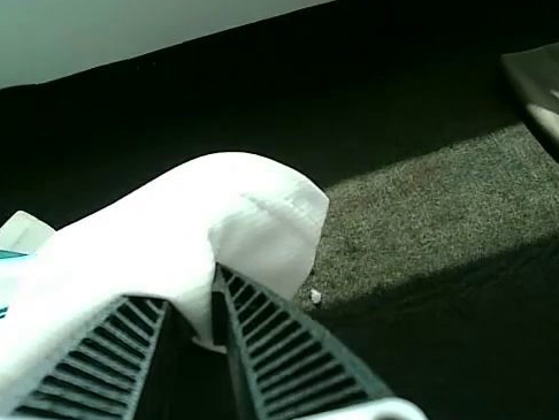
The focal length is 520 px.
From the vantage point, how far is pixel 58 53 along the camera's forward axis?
0.453 meters

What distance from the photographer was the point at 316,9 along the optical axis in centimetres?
51.6

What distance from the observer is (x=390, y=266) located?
1.212 feet

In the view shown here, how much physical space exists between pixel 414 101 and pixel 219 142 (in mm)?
170

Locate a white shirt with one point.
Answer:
(176, 231)

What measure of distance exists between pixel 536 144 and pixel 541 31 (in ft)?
0.449

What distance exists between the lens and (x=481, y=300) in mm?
355

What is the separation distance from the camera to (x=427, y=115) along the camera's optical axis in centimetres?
43.9

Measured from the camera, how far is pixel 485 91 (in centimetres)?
45.0

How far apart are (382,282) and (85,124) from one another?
283 millimetres

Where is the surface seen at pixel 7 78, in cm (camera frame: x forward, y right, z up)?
(45.4, -24.4, 11.8)

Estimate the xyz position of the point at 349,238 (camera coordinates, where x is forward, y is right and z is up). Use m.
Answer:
(0.382, 0.051, -0.021)

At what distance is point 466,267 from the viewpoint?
1.204 ft

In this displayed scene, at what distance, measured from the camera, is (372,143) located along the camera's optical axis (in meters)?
0.426

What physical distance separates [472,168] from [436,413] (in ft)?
0.612

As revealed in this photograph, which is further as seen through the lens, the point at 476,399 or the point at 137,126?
the point at 137,126
